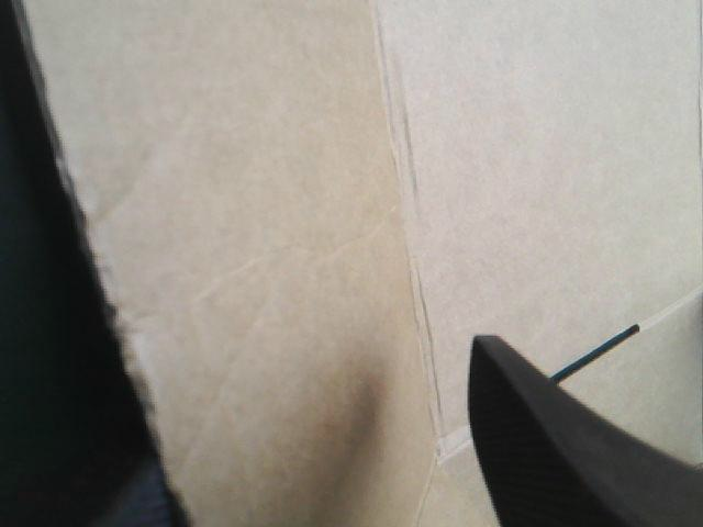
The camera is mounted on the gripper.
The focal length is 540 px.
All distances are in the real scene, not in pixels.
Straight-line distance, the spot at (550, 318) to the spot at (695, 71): 0.124 m.
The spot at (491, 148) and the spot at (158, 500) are 0.135 m apart.
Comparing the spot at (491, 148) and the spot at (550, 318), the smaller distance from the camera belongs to the spot at (491, 148).
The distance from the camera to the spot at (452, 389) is 0.174 m.
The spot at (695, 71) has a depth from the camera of 0.226 m.
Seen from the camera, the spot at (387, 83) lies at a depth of 0.146 m.
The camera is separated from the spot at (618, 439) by 0.077 m.
